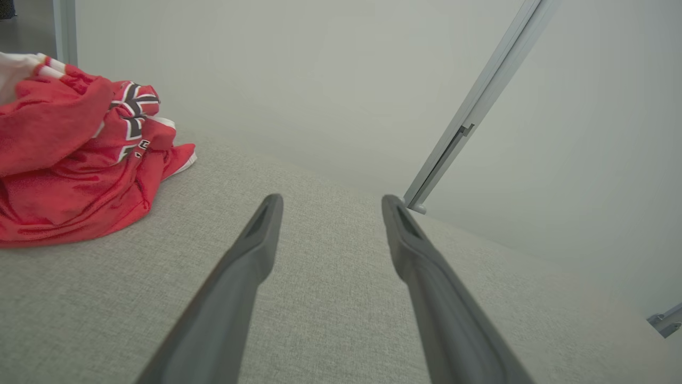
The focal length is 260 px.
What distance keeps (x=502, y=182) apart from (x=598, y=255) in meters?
0.44

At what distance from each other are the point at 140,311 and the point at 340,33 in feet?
1.95

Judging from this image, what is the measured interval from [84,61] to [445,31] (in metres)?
0.90

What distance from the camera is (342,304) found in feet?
0.77

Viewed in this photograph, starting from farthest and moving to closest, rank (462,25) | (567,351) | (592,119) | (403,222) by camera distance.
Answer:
(592,119) > (462,25) > (567,351) > (403,222)

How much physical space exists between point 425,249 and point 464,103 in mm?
645

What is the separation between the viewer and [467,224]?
0.79 meters

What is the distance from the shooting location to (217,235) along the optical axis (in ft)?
0.81

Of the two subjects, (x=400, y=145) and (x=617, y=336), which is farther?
(x=400, y=145)

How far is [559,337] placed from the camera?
0.31 m

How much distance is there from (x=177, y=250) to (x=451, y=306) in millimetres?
231

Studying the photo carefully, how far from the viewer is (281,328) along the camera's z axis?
199mm

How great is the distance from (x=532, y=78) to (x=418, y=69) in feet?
0.85

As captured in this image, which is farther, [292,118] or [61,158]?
[292,118]

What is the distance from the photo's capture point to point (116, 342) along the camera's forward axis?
15.6 centimetres

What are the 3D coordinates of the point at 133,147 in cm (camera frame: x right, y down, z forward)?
(-17.1, -3.0, 21.1)

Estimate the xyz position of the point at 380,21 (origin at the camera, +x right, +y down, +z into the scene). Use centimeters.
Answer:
(8.7, -34.9, 55.5)

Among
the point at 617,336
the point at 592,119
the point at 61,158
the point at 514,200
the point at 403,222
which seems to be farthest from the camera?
the point at 514,200

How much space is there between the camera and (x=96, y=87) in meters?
0.17

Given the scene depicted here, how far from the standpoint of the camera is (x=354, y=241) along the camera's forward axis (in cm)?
31.3

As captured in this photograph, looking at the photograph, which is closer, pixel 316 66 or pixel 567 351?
pixel 567 351

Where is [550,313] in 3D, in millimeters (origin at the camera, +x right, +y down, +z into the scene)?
(285, 177, 341)

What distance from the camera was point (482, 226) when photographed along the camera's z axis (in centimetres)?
78.4
